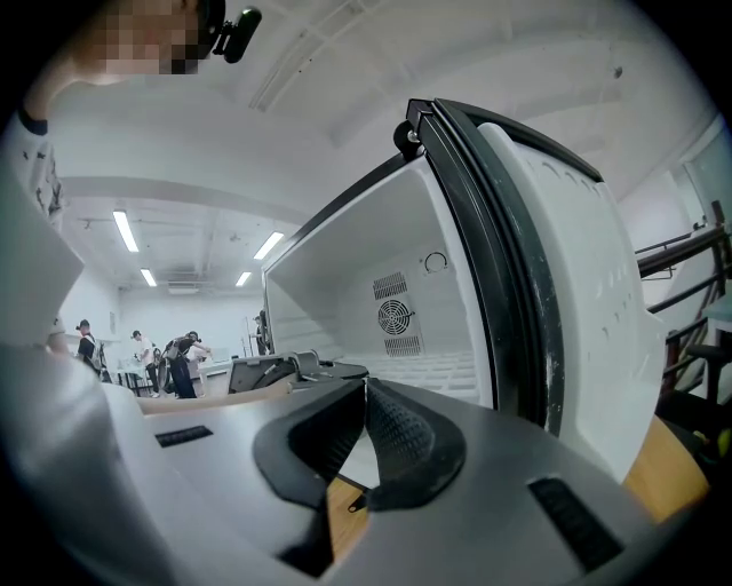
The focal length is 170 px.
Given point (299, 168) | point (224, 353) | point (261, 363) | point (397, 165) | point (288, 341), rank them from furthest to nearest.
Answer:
1. point (224, 353)
2. point (299, 168)
3. point (288, 341)
4. point (261, 363)
5. point (397, 165)

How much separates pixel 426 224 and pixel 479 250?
186 millimetres

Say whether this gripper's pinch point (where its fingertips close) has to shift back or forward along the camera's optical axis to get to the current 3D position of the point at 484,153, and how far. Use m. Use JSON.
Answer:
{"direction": "back", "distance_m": 0.029}

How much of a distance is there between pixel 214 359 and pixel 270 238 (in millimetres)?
2270

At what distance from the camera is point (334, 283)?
0.47 m

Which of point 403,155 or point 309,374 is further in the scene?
point 309,374

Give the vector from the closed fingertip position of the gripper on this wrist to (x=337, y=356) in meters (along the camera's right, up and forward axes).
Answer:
(-0.072, -0.118, 0.338)

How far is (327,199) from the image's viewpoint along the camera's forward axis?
1752 millimetres

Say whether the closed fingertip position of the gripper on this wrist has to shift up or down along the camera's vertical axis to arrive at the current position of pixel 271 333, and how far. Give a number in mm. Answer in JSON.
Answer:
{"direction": "down", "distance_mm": 33}

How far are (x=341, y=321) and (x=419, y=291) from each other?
23.7cm

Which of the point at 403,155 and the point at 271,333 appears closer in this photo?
the point at 403,155

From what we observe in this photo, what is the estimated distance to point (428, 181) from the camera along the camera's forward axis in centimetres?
14.4

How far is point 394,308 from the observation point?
1.261ft

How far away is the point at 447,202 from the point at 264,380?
269 millimetres

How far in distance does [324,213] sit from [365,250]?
10.9 cm

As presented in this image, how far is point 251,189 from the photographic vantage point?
1097mm

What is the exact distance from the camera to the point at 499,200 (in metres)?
0.07

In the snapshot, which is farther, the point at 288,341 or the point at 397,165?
the point at 288,341

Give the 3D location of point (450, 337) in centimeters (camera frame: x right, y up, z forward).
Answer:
(16.0, -8.5, 30.9)

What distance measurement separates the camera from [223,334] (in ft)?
11.76

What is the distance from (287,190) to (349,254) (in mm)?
1532

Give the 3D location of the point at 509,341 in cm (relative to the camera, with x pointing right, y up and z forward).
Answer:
(7.9, -2.7, 7.8)

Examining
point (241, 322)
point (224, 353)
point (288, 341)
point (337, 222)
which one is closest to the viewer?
point (337, 222)

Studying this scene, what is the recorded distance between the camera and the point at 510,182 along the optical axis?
7.4 cm

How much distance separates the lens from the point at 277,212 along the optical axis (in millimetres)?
1338

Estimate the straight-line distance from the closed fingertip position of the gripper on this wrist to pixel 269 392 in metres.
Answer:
0.12

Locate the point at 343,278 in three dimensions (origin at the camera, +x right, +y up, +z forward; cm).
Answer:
(-6.4, 3.8, 45.7)
